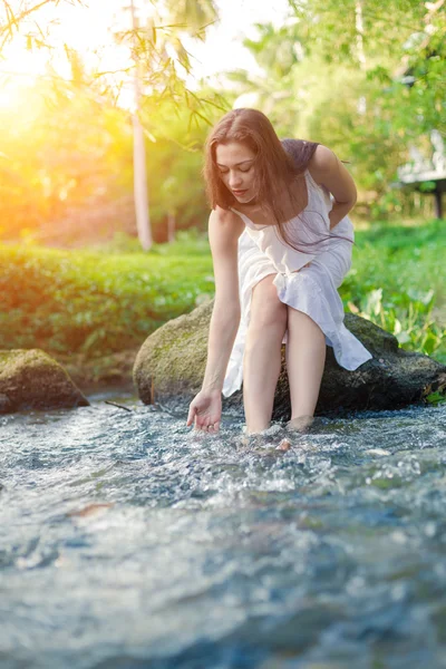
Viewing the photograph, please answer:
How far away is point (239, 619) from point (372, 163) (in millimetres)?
23045

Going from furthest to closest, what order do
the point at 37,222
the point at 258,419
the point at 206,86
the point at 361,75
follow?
the point at 37,222 → the point at 361,75 → the point at 206,86 → the point at 258,419

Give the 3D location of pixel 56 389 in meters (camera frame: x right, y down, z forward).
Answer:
(-1.17, 0.39, 4.79)

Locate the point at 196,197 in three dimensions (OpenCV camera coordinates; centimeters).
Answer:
(-117, -611, 3055)

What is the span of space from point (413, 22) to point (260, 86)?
2524cm

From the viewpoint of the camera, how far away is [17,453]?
10.6 feet

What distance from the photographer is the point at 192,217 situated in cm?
3105

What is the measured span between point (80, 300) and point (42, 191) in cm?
2449

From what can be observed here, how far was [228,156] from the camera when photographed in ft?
9.18

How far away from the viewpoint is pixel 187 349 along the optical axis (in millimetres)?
4379

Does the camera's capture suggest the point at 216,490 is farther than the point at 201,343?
No

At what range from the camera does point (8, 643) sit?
4.66 ft

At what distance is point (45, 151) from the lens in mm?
28531

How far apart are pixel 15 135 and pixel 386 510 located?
72.1ft

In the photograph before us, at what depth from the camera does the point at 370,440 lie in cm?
290

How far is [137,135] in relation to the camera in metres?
23.7

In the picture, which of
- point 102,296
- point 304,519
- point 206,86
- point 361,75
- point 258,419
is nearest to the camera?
point 304,519

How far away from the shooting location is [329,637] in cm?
137

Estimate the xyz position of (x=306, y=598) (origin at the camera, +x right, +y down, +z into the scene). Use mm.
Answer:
(183, 580, 1503)

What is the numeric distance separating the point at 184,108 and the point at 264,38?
25832mm

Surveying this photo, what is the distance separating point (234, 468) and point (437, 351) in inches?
123

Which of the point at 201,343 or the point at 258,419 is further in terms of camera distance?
the point at 201,343

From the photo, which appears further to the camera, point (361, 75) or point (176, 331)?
point (361, 75)
